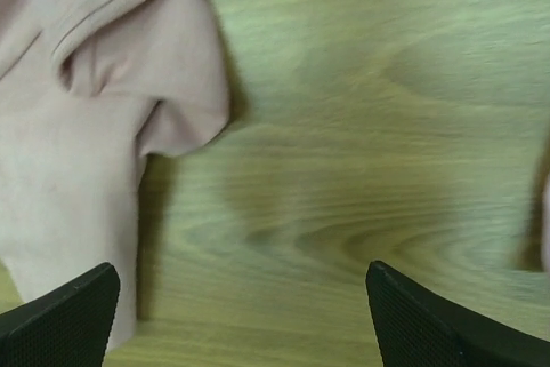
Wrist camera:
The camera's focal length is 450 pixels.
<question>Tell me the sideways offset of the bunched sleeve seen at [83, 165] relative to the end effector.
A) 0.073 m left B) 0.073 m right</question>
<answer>A)</answer>
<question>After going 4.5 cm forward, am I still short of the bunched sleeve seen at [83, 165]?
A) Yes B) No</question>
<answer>A)</answer>
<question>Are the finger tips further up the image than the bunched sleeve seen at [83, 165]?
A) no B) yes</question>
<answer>A)</answer>
